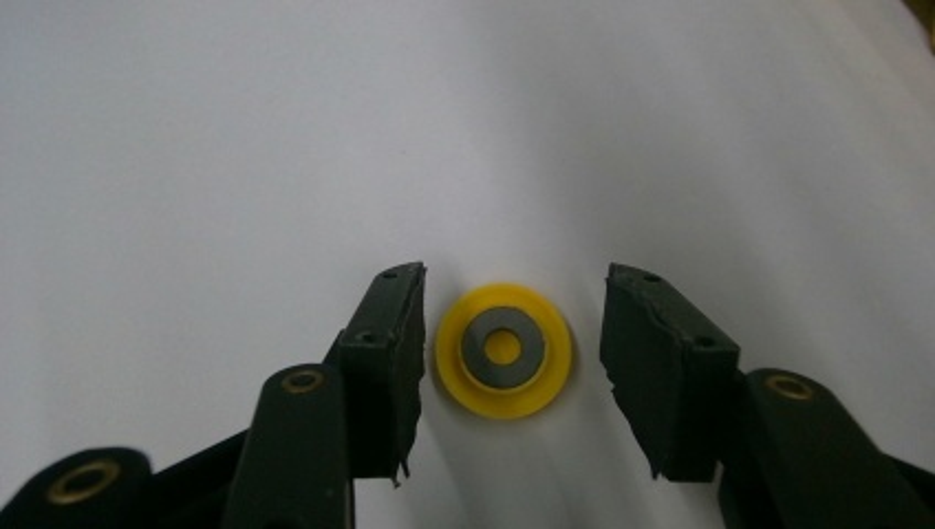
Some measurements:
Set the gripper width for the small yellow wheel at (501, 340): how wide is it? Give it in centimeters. About 3.0 centimeters.
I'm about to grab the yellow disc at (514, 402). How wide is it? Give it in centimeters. About 3.0 centimeters.
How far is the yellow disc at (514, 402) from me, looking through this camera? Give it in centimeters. About 10.4 centimeters.
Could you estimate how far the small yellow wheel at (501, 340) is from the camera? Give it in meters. About 0.110 meters.
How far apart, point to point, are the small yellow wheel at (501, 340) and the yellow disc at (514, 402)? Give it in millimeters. About 14 millimeters.
